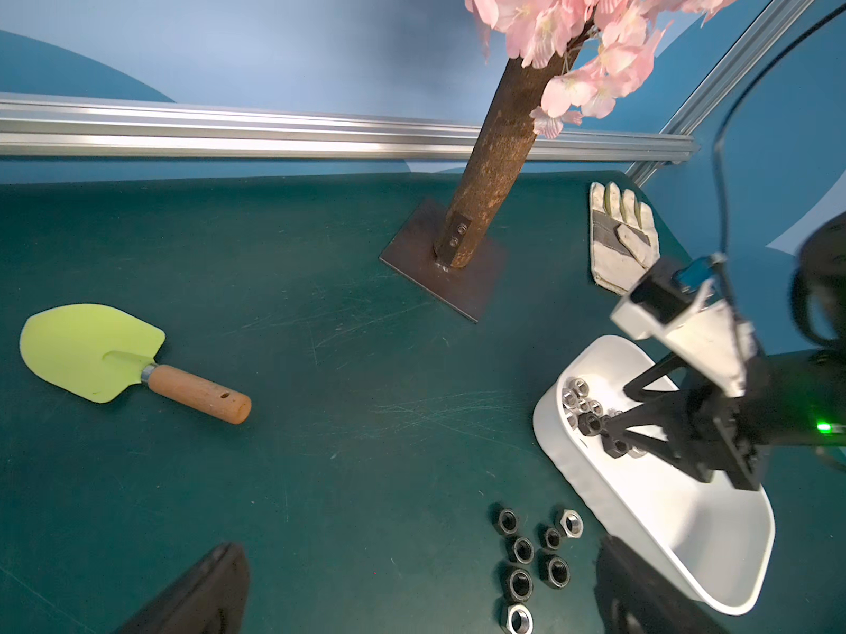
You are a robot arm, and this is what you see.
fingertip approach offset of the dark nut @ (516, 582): 127 millimetres.
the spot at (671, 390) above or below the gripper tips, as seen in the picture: Above.
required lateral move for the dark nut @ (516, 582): Right.
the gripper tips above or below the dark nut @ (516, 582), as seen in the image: Above.
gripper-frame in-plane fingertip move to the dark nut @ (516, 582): Right by 84 millimetres, down by 228 millimetres.
